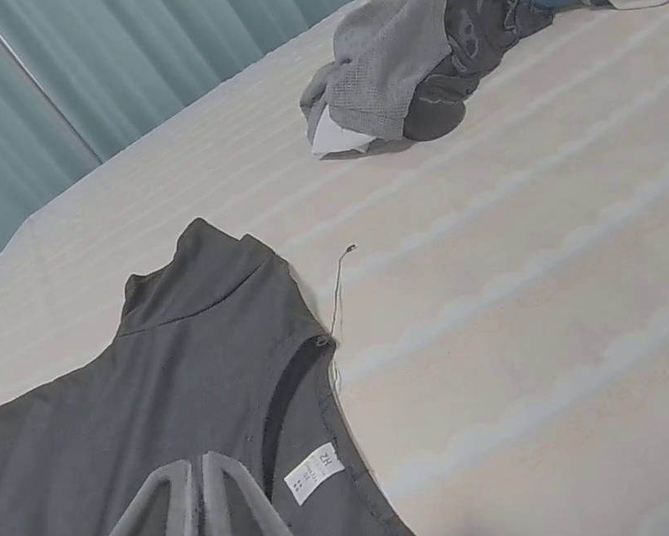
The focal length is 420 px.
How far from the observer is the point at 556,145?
1.072 ft

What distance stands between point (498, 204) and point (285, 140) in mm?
350

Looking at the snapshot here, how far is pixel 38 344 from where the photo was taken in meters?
0.472

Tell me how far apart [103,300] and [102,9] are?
1327 mm

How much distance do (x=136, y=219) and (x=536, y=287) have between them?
602 millimetres

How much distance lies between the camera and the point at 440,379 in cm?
23.7

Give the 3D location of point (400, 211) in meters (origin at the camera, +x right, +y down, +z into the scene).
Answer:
(0.054, -0.045, 0.357)

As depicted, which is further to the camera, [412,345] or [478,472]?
[412,345]

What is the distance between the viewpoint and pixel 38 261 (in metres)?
0.781

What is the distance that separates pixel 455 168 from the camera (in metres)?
0.365

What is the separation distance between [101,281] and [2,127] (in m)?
1.428

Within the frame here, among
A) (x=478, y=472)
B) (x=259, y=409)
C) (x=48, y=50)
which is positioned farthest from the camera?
(x=48, y=50)

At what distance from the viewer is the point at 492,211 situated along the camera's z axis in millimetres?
311

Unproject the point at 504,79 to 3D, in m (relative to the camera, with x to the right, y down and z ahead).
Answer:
(0.187, -0.189, 0.433)

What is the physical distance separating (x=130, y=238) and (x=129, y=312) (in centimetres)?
22.0

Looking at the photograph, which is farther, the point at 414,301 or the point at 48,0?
the point at 48,0

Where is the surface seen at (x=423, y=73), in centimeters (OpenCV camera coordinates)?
(9.7, -18.9, 41.6)

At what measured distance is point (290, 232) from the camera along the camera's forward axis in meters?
0.405

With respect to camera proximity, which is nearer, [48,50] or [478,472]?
[478,472]

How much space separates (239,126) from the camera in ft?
2.473

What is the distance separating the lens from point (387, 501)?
19.7cm

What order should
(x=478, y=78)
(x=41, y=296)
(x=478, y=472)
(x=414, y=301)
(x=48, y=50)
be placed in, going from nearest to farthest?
(x=478, y=472), (x=414, y=301), (x=478, y=78), (x=41, y=296), (x=48, y=50)

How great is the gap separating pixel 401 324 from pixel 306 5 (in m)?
1.512
